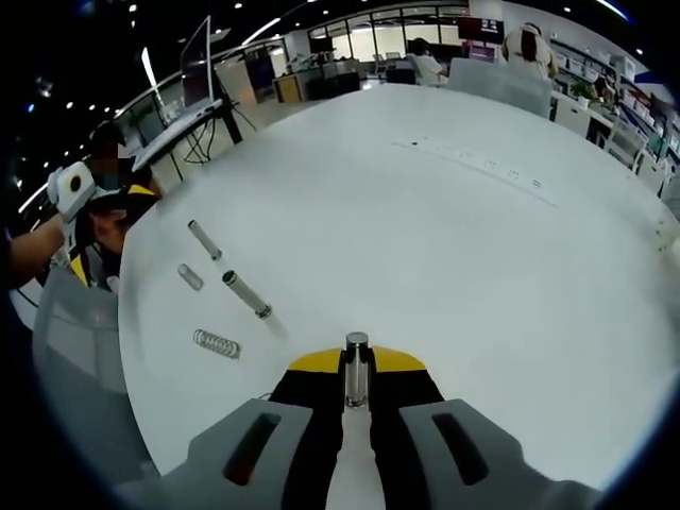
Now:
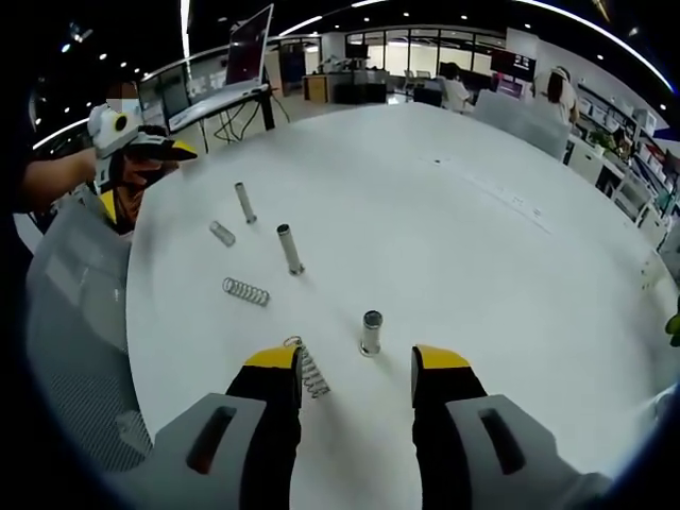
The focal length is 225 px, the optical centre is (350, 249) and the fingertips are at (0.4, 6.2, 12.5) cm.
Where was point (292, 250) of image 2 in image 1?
[251, 294]
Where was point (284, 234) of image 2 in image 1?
[231, 282]
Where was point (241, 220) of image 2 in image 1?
[207, 258]
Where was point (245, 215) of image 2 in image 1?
[209, 252]
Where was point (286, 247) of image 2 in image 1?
[241, 293]
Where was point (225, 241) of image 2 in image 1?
[194, 286]
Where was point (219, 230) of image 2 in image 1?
[187, 273]
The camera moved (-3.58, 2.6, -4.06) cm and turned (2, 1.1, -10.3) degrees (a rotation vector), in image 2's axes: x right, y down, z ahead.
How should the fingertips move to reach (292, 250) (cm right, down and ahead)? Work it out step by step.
Match in image 1: (251, 294)
Lens distortion: too large to triangulate
Depth by eye ≈ 20.1 cm
Right of the camera = (x − centre x) × depth / focal length = (292 − 350) × 20.1 / 225 = -5.2 cm
Down from the camera = (y − centre y) × depth / focal length = (250 − 249) × 20.1 / 225 = 0.1 cm
From the fingertips = (right, down, depth) − fingertips = (-5.2, 0.1, 20.1) − (0.4, 6.2, 12.5) = (-5.6, -6.1, 7.6) cm
If I closed now, would that point be between the fingertips? no
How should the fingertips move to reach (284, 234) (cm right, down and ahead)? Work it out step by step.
Match in image 1: (231, 282)
Lens distortion: too large to triangulate
Depth by eye ≈ 18.3 cm
Right of the camera ≈ -5.5 cm
Down from the camera ≈ -1.3 cm
From the fingertips = (right, down, depth) − fingertips = (-5.5, -1.3, 18.3) − (0.4, 6.2, 12.5) = (-5.9, -7.5, 5.8) cm
If I closed now, would that point be between the fingertips? no
